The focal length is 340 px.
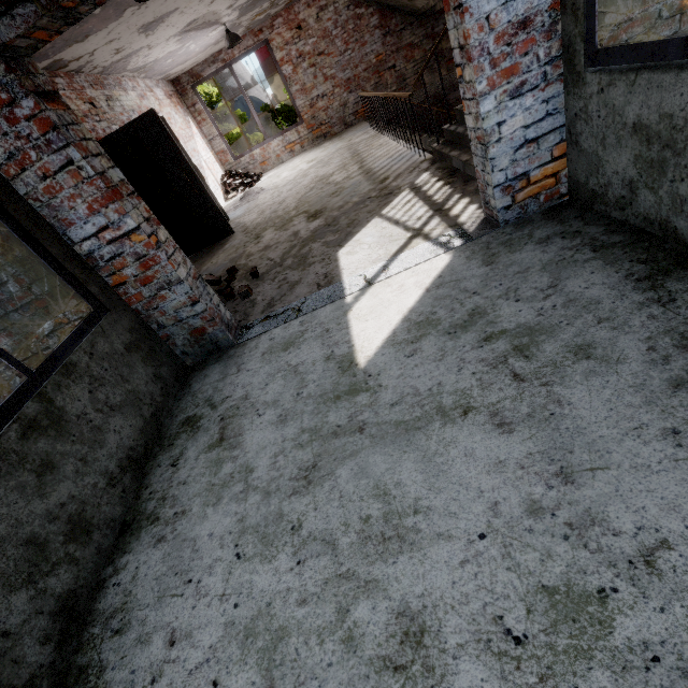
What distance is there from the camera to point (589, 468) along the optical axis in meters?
1.23

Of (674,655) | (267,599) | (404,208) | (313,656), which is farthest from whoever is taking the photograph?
(404,208)

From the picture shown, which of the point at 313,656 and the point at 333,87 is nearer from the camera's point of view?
the point at 313,656

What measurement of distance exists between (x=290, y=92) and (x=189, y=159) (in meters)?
5.35

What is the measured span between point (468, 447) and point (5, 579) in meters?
2.05

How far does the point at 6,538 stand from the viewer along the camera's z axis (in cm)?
152

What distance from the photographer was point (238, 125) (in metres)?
25.5

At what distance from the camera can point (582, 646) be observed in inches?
36.5

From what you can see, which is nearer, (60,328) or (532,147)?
(532,147)

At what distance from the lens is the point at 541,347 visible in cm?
169

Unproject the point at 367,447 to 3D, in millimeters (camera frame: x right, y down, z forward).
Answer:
(114, 510, 1692)

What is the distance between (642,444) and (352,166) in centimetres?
658

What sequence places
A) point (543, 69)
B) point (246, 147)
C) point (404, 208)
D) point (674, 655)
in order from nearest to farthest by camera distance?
point (674, 655) → point (543, 69) → point (404, 208) → point (246, 147)

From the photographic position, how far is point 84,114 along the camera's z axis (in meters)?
5.62

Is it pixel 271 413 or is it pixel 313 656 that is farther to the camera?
pixel 271 413

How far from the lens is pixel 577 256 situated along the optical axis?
2.07m

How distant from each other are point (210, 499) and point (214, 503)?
0.05 metres

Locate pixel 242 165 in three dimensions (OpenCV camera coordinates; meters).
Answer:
(-3.35, -5.90, 11.34)

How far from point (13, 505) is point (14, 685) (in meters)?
0.69

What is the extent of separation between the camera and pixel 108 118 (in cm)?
620

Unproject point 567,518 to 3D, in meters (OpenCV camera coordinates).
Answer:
(0.74, 0.58, 1.15)

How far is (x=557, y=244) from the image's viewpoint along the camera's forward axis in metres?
2.23

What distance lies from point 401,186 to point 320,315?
254 cm
